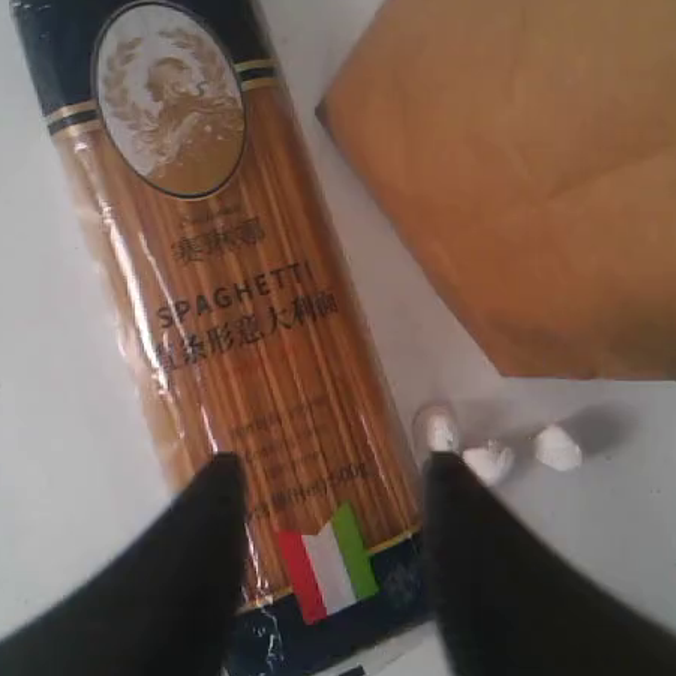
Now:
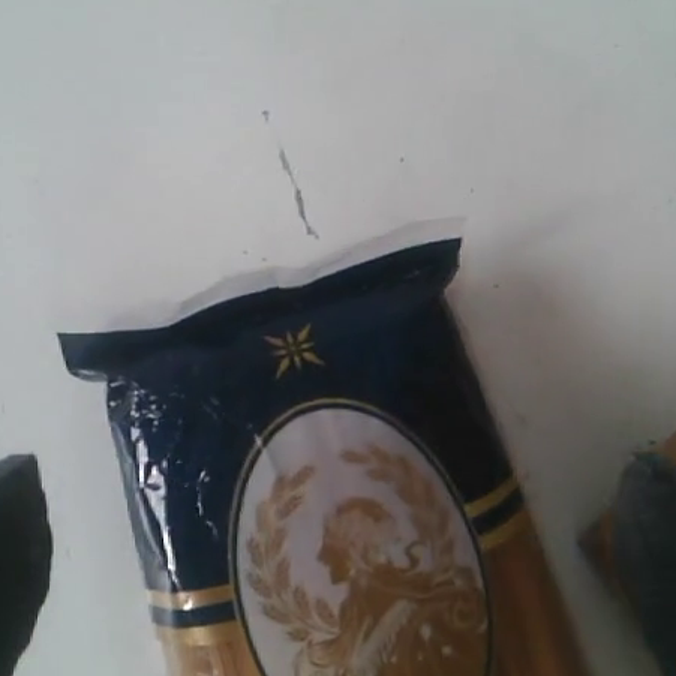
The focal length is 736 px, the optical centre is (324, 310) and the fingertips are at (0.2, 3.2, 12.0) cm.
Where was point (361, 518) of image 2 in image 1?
[171, 68]
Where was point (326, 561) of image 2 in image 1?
[149, 89]
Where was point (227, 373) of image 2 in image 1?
out of view
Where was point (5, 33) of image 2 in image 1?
out of view
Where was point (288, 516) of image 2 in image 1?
[126, 64]
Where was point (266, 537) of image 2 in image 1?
[113, 75]
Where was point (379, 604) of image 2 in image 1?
[181, 113]
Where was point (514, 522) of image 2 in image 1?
[266, 80]
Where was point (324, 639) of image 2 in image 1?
[149, 129]
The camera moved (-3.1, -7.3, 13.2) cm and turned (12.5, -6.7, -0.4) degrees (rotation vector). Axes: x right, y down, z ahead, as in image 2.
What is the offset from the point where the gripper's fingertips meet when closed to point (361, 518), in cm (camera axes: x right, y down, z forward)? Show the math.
Match in image 1: (171, 68)
Lens distortion: small
With the camera's turn undone = (171, 68) rotated by (-12.5, 6.7, 0.4) degrees = (265, 238)
Parallax in y = 238 − 518 = -280 px
Pixels from centre = 238 − 310 = -72 px
Depth = (focal length × move down − pixels from centre × move ahead) ÷ parallax = (736 × (-7.3) − (-72) × 13.2) ÷ (-280) = (-5372.8 − (-950.4)) ÷ (-280) = -4422.4 ÷ (-280) = 15.8 cm
Right of the camera = (x − centre x) × depth ÷ focal length = (361 − 324) × 15.8 ÷ 736 = 0.8 cm
Down from the camera = (y − centre y) × depth ÷ focal length = (518 − 310) × 15.8 ÷ 736 = 4.5 cm
Offset = (right, down, depth) − fingertips = (0.8, 4.5, 15.8) − (0.2, 3.2, 12.0) = (0.6, 1.3, 3.8) cm
Between the fingers? no
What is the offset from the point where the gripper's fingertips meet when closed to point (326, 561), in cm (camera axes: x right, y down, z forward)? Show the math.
Match in image 1: (149, 89)
Lens distortion: small
With the camera's turn undone = (149, 89) rotated by (-12.5, 6.7, 0.4) degrees = (244, 258)
Parallax in y = 258 − 561 = -303 px
Pixels from centre = 258 − 310 = -52 px
Depth = (focal length × move down − pixels from centre × move ahead) ÷ parallax = (736 × (-7.3) − (-52) × 13.2) ÷ (-303) = (-5372.8 − (-686.4)) ÷ (-303) = -4686.4 ÷ (-303) = 15.5 cm
Right of the camera = (x − centre x) × depth ÷ focal length = (326 − 324) × 15.5 ÷ 736 = 0.0 cm
Down from the camera = (y − centre y) × depth ÷ focal length = (561 − 310) × 15.5 ÷ 736 = 5.3 cm
Offset = (right, down, depth) − fingertips = (0.0, 5.3, 15.5) − (0.2, 3.2, 12.0) = (-0.2, 2.1, 3.5) cm
Between the fingers? no
